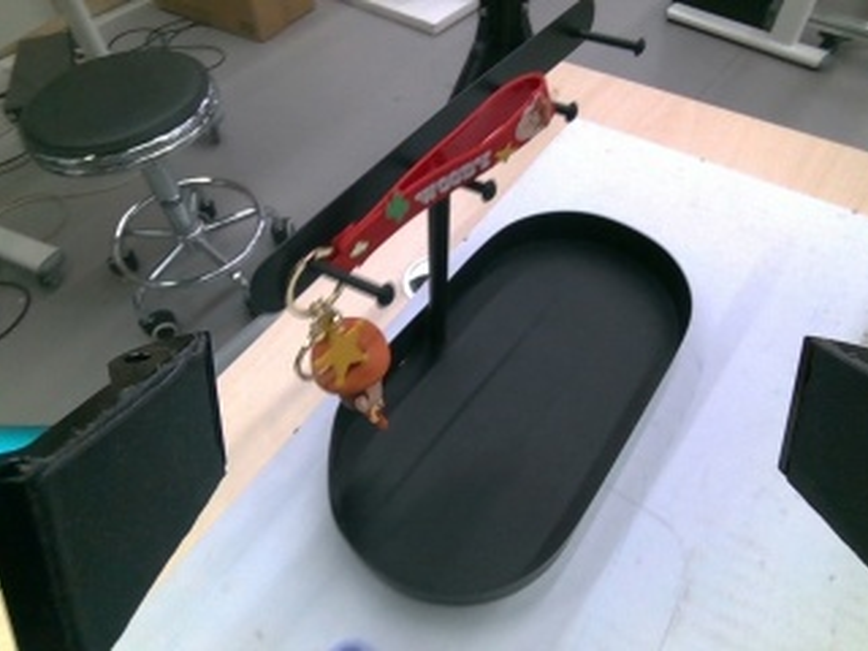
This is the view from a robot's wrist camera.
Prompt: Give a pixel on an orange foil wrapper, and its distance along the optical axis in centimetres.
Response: I can't spot any orange foil wrapper.

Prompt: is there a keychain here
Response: Yes

